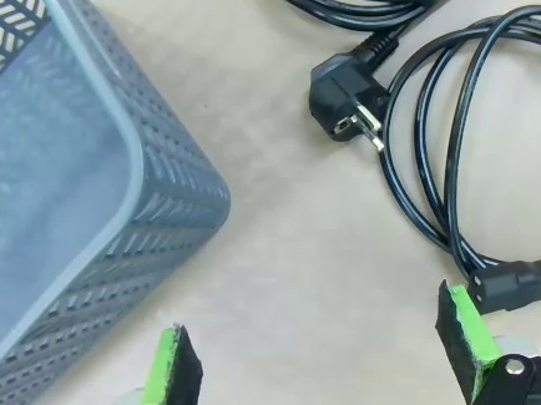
depth from camera for the grey basket at (30, 177)
No need to be exact. Answer: 28 centimeters
depth from camera for pixel (173, 330)
No need to be exact. Answer: 13 centimeters
depth from camera for the round plug at (340, 110)
No need to be exact. Answer: 22 centimeters
depth from camera for pixel (31, 401)
No need to be exact. Answer: 27 centimeters
depth from camera for pixel (413, 216)
No need to be exact. Answer: 23 centimeters
depth from camera for pixel (127, 65)
No need to be exact. Answer: 22 centimeters
what is distance of pixel (253, 318) to the camera
No need to be exact. Answer: 25 centimeters
